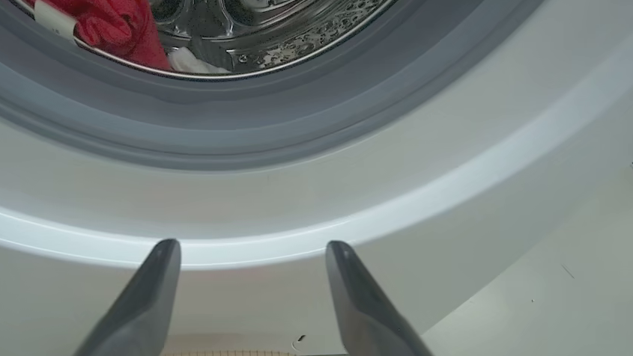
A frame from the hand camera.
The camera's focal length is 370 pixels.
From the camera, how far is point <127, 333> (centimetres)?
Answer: Roughly 6.6cm from the viewpoint.
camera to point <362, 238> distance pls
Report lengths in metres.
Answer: Estimated at 0.255m.
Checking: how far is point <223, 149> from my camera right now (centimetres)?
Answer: About 19.6cm from the camera.
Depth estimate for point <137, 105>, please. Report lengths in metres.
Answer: Somewhere near 0.186m.
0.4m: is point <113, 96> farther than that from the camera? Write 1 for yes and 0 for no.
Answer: 0
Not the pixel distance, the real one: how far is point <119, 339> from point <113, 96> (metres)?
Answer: Close to 0.155m.
